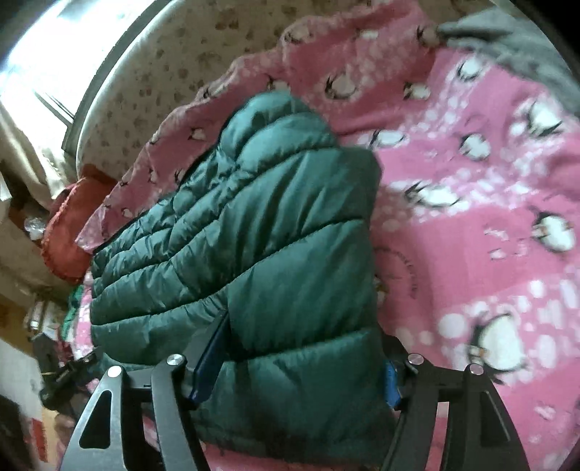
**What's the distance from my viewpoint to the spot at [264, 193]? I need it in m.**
around 0.109m

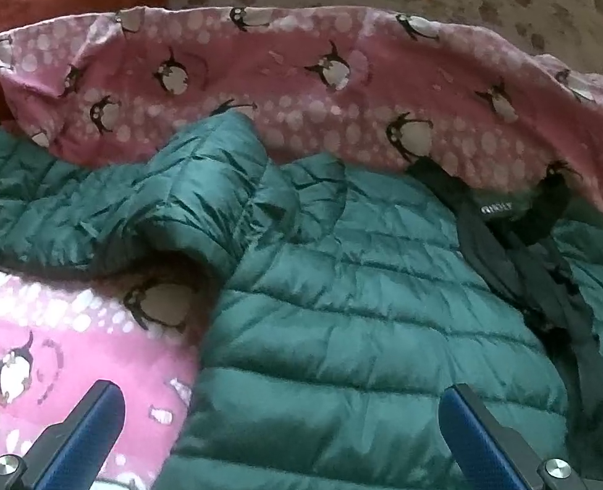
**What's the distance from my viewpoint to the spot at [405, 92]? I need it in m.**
around 0.370m

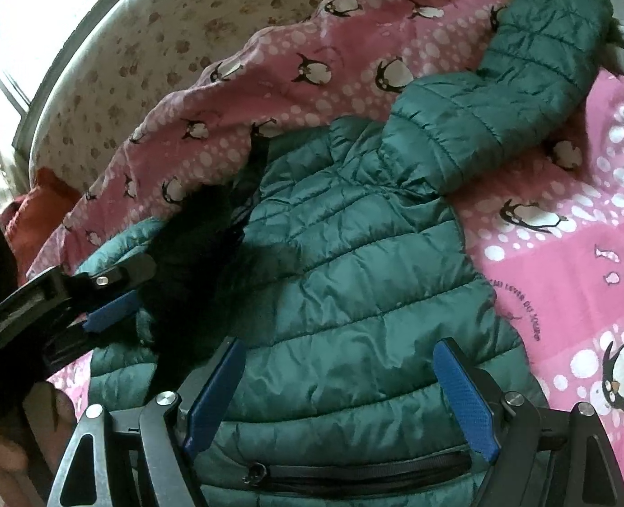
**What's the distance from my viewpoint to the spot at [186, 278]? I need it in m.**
around 0.218m

